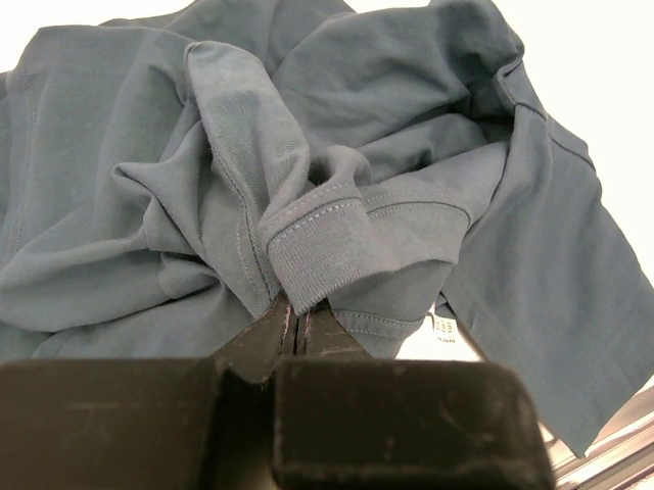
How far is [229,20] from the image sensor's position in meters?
0.26

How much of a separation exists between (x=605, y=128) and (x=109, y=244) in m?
0.38

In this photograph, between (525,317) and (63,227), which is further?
(525,317)

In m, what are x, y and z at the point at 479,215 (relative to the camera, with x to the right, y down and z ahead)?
(0.093, -0.019, 0.231)

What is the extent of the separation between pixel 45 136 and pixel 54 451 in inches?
10.01

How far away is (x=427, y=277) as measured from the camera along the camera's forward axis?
16.9 centimetres

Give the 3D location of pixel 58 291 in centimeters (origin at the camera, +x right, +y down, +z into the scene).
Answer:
(-14.3, 2.3, 21.8)

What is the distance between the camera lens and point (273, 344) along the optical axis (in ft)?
0.29

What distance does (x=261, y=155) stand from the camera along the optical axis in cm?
16.9

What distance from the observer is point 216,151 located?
0.17m

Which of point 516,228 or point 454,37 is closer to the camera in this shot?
point 454,37

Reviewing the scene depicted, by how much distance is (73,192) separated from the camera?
0.758 ft

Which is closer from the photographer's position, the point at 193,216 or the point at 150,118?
the point at 193,216

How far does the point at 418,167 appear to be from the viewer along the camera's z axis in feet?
0.89

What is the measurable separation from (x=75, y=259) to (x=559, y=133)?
1.020 ft

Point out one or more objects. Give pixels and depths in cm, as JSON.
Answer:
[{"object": "t-shirt", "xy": [409, 113], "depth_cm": 25.1}]

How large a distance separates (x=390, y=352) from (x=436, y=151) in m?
0.16

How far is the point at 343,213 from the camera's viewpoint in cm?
13.0
